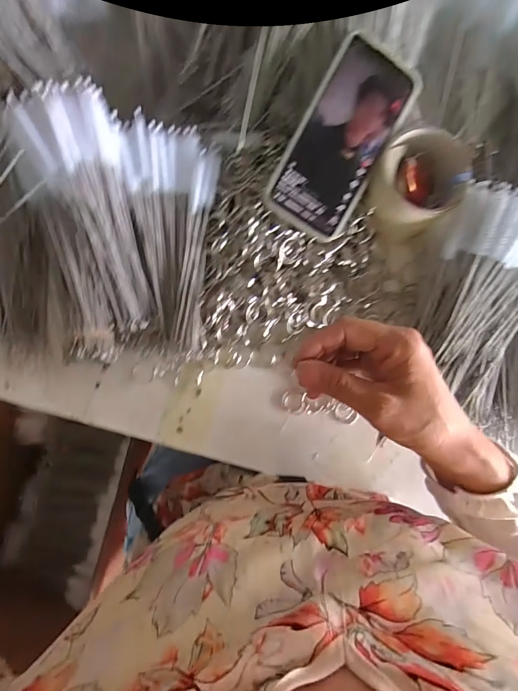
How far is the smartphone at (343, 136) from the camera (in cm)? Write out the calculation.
Edges: (390, 51), (292, 226)
Real size across the view ≈ 17.9 cm
Apparent size = √((390 - 292)² + (226 - 51)²) = 201 px
Focal length ≈ 370 px
Depth = focal length · real size / apparent size = 370 · 17.9 / 201 = 33.0 cm
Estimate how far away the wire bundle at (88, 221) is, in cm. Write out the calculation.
Edges: (46, 83), (110, 361)
Real size across the view ≈ 25.0 cm
Apparent size = √((110 - 46)² + (361 - 83)²) = 285 px
Depth = focal length · real size / apparent size = 370 · 25.0 / 285 = 32.5 cm
